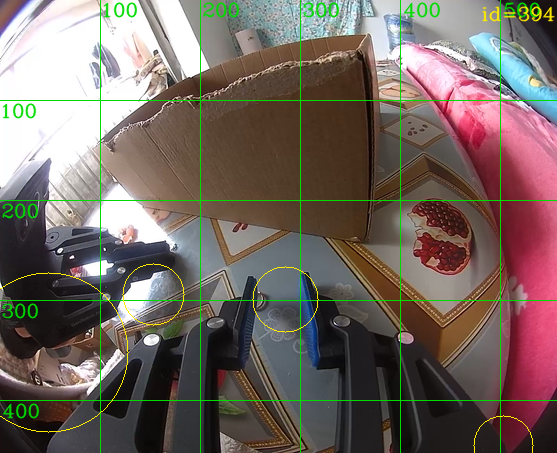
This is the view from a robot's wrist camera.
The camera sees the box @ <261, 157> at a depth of 4 inches.
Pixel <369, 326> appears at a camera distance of 4 inches.
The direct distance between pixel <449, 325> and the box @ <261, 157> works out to 5 inches.
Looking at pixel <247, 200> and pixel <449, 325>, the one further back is pixel <247, 200>.
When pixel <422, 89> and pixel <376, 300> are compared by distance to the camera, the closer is pixel <376, 300>.
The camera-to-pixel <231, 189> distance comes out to 5 inches.
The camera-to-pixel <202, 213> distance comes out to 7 inches.
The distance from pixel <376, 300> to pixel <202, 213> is 6 inches.
